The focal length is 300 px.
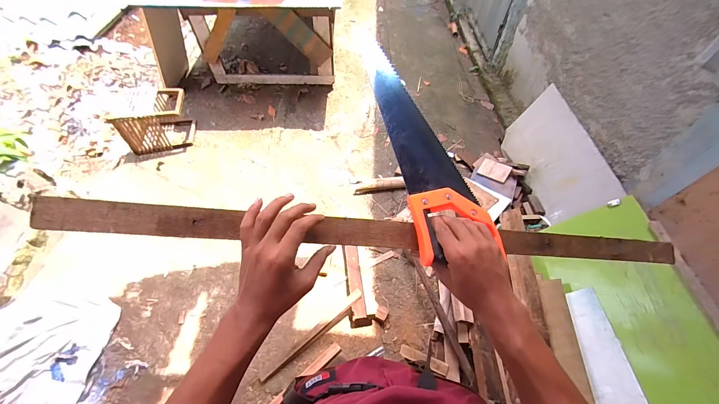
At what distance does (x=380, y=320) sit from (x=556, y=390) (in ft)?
3.624

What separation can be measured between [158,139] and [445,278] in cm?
224.5

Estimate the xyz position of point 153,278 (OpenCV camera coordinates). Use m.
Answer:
(-1.003, 0.375, 1.473)

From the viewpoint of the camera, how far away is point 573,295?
1153 mm

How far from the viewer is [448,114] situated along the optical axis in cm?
220.8

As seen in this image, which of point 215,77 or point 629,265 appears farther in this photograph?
point 215,77

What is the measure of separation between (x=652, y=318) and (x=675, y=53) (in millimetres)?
931

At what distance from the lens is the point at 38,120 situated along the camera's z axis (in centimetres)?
199.3

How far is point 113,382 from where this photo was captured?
3.986ft

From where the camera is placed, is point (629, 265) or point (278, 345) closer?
point (629, 265)

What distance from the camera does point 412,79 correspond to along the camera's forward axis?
249.0cm

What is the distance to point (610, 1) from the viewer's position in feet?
4.407

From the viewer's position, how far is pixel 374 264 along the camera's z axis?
152.5cm

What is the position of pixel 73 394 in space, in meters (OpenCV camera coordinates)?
(-1.119, 0.751, 1.179)

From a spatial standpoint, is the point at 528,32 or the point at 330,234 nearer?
the point at 330,234

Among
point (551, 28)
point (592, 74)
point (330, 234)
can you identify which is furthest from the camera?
point (551, 28)

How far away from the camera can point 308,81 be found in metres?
2.370

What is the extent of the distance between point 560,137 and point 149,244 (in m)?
2.214

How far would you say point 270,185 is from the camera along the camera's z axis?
1.830m

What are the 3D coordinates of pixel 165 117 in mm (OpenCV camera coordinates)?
(-1293, -565, 2014)

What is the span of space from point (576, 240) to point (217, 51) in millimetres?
2481

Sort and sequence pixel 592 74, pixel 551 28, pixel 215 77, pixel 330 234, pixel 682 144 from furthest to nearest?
pixel 215 77 → pixel 551 28 → pixel 592 74 → pixel 682 144 → pixel 330 234

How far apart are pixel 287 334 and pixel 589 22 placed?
6.712 ft
